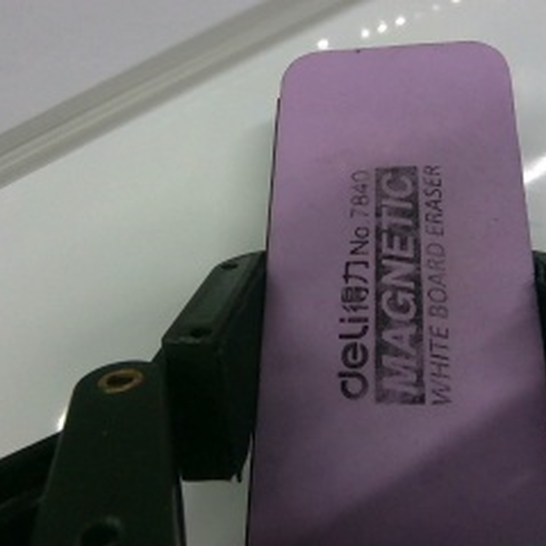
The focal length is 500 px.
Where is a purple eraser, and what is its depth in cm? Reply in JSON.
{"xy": [403, 433], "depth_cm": 7.6}
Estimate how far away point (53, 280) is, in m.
0.13
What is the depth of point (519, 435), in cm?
7.6
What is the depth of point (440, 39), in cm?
14.5
